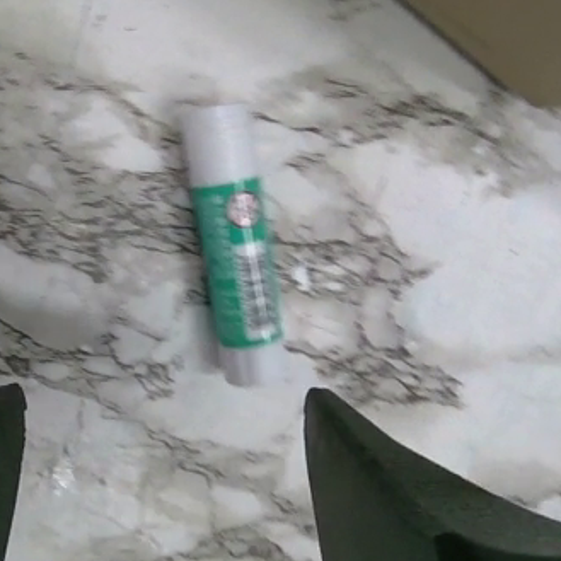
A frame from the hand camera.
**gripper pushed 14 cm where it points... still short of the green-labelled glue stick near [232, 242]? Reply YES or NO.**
NO

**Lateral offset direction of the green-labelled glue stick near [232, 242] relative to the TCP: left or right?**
right

